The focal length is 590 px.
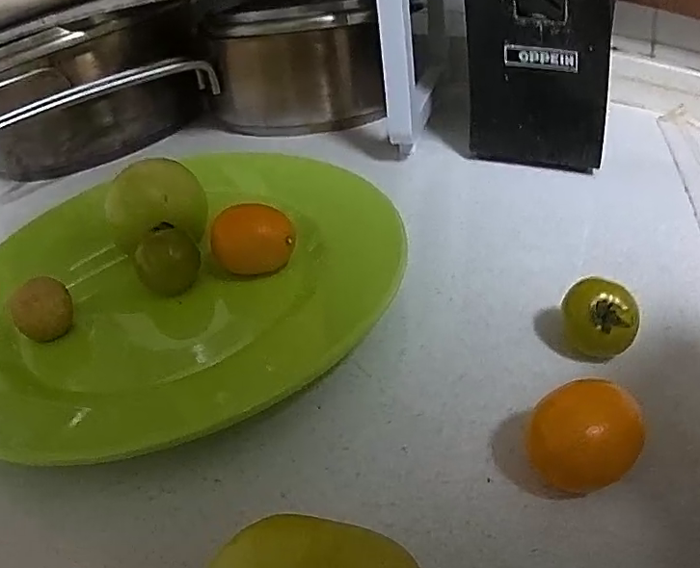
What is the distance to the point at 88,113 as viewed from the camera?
391 millimetres

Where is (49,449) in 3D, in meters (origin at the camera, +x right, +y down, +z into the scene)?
(-0.096, 0.049, 0.167)

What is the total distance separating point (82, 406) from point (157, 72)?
0.875 ft

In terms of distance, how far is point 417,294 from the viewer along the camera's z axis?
24.6 centimetres

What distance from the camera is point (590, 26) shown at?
0.299 meters

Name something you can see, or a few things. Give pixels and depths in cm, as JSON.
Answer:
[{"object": "small orange", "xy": [252, 239], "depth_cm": 24.4}, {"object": "green apple", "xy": [155, 199], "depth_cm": 26.0}, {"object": "pot rack", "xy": [163, 69], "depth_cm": 37.7}, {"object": "black knife block", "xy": [539, 1], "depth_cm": 29.8}, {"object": "green plate", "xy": [317, 358], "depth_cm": 19.0}, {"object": "green tomato", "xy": [599, 314], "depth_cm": 19.6}]

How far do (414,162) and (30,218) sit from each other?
0.254 meters

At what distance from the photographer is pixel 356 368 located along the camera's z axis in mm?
212

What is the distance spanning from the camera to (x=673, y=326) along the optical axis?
0.734 ft

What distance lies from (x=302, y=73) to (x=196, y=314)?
0.216 meters

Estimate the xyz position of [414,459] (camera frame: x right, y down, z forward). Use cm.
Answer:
(2.0, 5.4, 17.7)

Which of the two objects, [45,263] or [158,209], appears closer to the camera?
[158,209]

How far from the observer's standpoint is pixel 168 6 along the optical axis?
15.78 inches

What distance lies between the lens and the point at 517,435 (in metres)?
0.181

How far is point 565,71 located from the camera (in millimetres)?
315

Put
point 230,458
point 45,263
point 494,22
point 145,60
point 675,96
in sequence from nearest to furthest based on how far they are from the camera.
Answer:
point 230,458
point 45,263
point 494,22
point 145,60
point 675,96

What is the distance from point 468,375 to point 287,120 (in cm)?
26.1

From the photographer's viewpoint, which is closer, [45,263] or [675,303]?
[675,303]
